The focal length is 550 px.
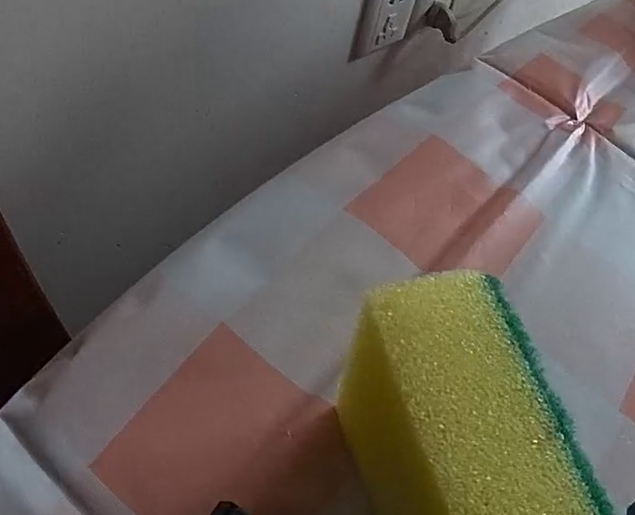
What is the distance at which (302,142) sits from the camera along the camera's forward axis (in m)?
0.62

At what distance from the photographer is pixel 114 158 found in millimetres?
420

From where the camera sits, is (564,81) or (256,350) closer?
(256,350)

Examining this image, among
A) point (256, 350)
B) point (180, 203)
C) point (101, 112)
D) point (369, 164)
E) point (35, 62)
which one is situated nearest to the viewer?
point (256, 350)

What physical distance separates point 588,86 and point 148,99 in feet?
1.03

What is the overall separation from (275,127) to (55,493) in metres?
0.48

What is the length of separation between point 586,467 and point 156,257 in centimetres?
49.8

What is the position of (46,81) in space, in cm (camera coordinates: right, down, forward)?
(-18.4, -12.1, 32.3)

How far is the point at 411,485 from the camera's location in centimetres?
9.4

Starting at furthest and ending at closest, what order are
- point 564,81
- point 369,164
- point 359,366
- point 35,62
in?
1. point 35,62
2. point 564,81
3. point 369,164
4. point 359,366

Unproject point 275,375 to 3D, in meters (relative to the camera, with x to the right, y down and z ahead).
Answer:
(-0.012, 0.032, 0.149)

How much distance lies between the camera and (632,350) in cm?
16.5

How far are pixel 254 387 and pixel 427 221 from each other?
8.3 cm

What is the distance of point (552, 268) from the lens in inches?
7.17

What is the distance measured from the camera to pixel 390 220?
7.34 inches

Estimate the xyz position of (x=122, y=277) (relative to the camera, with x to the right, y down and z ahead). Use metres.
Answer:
(-0.189, 0.013, 0.510)

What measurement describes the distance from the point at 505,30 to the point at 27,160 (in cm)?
73.8

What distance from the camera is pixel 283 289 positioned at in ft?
0.55

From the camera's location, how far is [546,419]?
0.09 m

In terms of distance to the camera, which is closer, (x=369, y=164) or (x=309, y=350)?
(x=309, y=350)

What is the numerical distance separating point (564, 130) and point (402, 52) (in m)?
0.46

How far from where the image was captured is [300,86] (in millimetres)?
550
